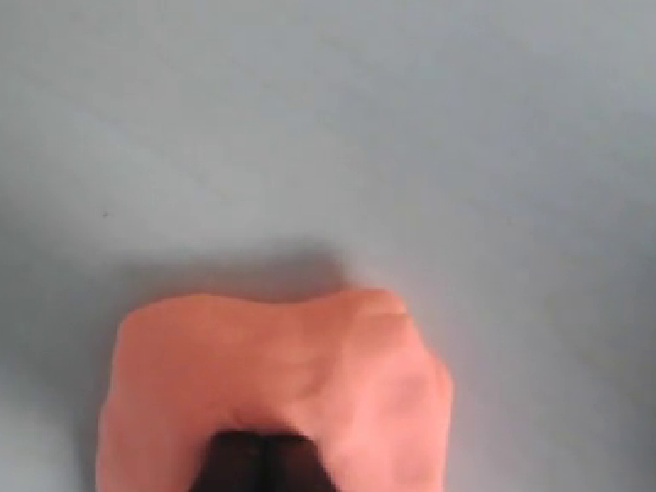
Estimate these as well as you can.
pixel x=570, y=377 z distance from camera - 11.1 centimetres
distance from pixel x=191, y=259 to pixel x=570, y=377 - 5.1 centimetres
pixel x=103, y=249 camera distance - 10.8 centimetres
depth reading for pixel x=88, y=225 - 10.7 centimetres
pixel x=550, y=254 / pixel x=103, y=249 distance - 5.7 centimetres
